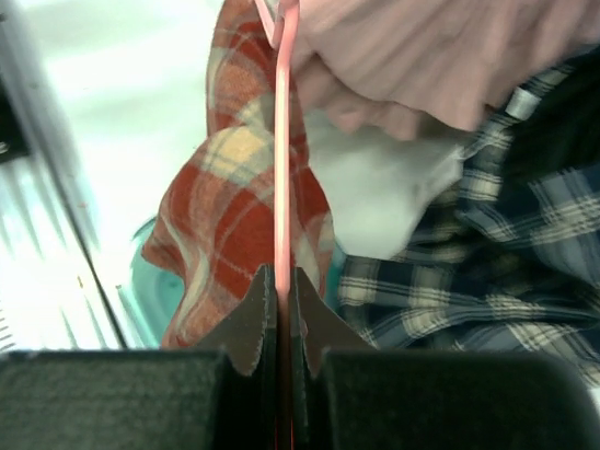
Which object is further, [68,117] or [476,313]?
[68,117]

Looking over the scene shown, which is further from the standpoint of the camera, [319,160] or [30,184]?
[319,160]

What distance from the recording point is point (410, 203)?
2.243 ft

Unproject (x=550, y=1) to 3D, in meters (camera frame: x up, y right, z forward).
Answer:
(0.253, 0.284, 0.485)

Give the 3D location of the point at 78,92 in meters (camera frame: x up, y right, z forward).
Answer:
(0.196, -0.329, 0.620)

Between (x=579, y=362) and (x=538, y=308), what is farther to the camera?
(x=538, y=308)

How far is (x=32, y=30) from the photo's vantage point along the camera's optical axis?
0.640 metres

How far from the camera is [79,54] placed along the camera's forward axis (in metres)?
0.643

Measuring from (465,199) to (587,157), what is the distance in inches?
5.95

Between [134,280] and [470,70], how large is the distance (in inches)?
18.58

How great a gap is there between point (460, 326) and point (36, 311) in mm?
482

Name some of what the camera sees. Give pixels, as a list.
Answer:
- pink wire [283, 172]
- skirt [229, 192]

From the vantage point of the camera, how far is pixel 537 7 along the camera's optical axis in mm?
483

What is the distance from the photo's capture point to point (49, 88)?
61.3 cm

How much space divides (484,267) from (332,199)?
0.762 feet

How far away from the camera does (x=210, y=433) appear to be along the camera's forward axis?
0.109 ft

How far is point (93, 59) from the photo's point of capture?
0.645 m

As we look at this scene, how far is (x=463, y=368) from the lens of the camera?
3.3 centimetres
